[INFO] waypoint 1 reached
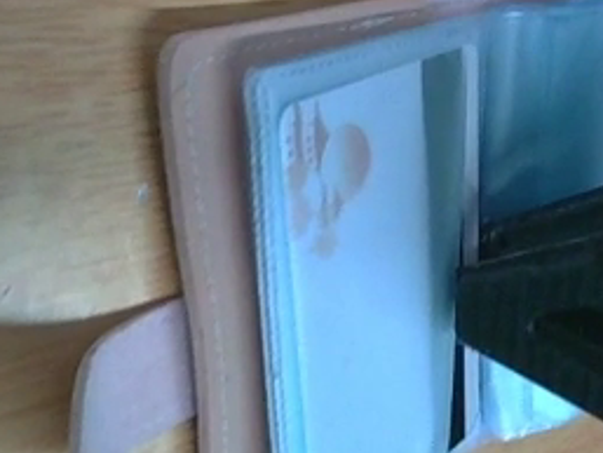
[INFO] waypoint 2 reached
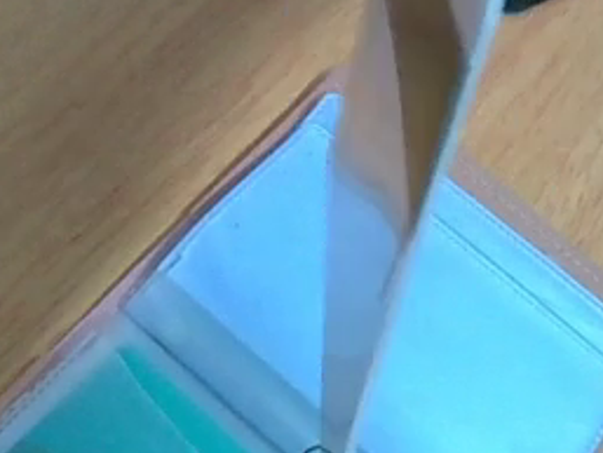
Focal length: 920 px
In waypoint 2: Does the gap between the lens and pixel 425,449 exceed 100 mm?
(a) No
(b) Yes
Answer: (b) Yes
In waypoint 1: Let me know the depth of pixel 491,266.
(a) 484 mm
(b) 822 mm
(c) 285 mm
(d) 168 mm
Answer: (d) 168 mm
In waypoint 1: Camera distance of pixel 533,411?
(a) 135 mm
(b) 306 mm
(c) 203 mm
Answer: (c) 203 mm
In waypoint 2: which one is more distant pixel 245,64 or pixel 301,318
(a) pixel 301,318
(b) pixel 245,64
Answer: (b) pixel 245,64
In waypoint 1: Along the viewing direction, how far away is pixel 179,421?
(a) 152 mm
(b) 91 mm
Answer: (a) 152 mm
